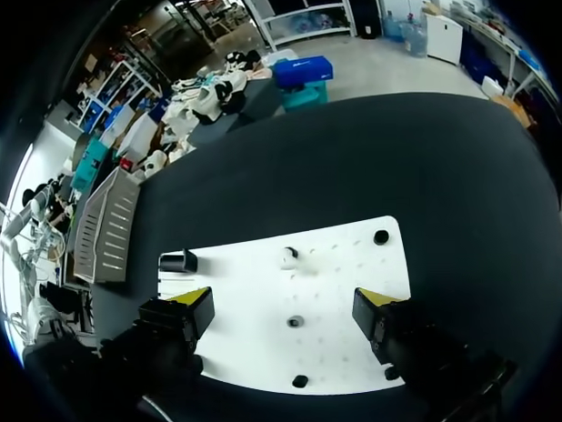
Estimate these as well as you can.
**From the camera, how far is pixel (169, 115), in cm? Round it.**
It's 97 cm away.

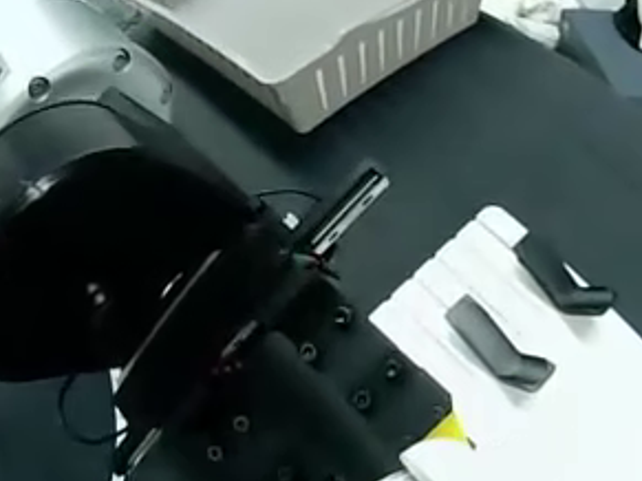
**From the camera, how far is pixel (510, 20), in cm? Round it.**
It's 67 cm away.

